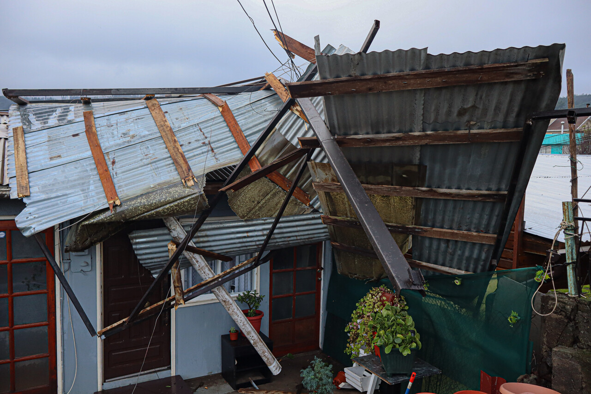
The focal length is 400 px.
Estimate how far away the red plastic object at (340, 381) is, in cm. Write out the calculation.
Edges: (344, 372), (335, 386)
Actual span ≈ 25.1 cm
Apparent span = √((344 − 335)² + (386 − 372)²) = 17 px
Depth = focal length × actual span ÷ apparent span = 400 × 25.1 ÷ 17 = 590.6 cm
